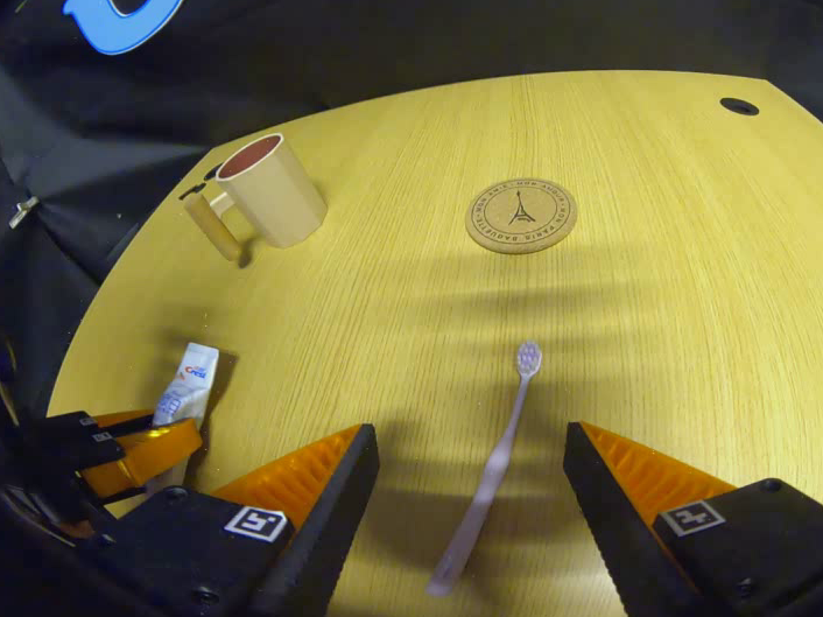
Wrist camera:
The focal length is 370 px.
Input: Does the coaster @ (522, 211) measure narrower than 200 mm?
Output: Yes
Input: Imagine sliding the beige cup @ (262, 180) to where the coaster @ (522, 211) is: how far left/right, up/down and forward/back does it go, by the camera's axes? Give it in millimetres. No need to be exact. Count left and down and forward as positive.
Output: (-226, 37, 4)
